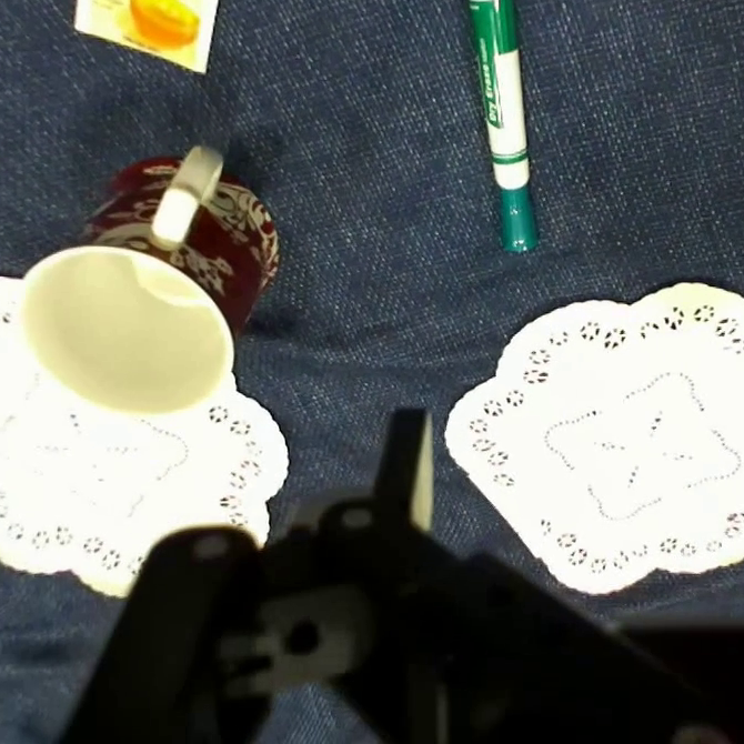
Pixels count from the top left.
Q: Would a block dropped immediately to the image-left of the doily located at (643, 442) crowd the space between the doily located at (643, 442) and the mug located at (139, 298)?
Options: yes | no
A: yes
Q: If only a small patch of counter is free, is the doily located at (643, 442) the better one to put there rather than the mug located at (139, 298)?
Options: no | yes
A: no
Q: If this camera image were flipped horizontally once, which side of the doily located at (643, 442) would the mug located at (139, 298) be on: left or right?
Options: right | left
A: right
